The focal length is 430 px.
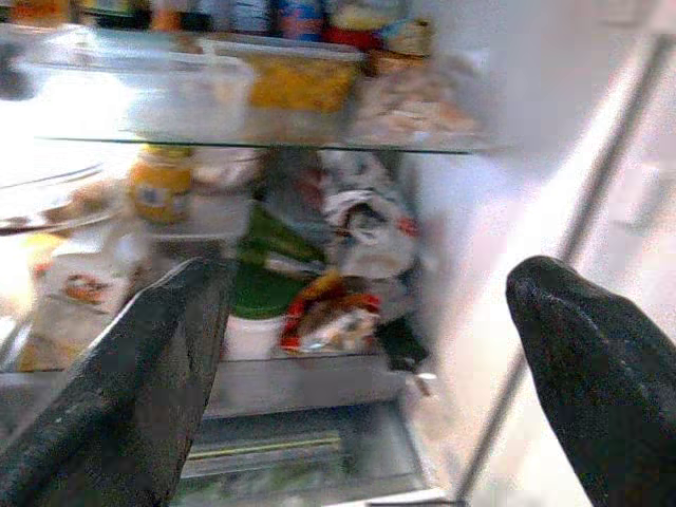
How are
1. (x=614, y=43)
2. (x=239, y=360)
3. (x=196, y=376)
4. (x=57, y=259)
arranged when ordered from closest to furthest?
(x=196, y=376), (x=614, y=43), (x=57, y=259), (x=239, y=360)

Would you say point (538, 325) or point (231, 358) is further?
point (231, 358)

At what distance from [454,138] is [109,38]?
0.340 m

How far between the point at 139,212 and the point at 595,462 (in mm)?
460

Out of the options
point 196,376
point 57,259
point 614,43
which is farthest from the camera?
point 57,259

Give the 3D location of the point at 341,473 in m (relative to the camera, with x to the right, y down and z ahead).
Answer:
(0.005, 0.257, 0.489)

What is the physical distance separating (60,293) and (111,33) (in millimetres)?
253

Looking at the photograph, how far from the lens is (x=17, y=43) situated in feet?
1.040

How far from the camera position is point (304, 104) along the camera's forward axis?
44.7cm

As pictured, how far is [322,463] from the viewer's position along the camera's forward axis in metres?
0.498

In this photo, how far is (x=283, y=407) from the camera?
0.521 m

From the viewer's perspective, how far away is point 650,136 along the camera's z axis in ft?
0.767

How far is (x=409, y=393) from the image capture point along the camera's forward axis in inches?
20.07

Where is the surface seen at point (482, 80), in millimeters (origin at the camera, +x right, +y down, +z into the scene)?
(130, -153, 382)

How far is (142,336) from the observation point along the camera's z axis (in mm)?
64

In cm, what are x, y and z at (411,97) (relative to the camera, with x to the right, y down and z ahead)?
(6.3, -12.9, 36.0)

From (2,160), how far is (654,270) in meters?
0.481

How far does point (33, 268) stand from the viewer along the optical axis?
0.455m

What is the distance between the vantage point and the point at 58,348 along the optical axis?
41.8cm

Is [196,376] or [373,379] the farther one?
[373,379]

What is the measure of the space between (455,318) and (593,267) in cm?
17.9

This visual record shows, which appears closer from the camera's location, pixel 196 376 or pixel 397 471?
pixel 196 376

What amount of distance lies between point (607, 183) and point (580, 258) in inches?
2.00
